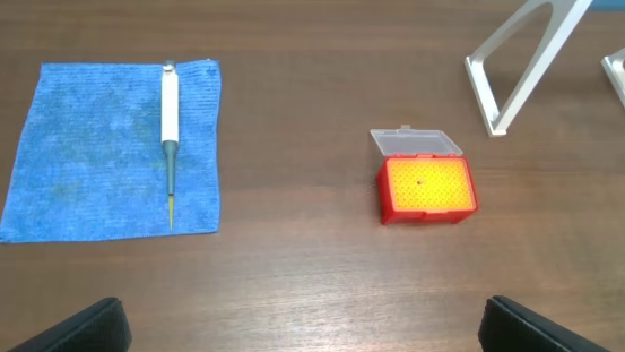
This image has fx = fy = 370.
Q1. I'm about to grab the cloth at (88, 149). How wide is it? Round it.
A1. 30 centimeters

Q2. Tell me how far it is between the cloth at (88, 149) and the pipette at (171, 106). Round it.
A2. 14 centimeters

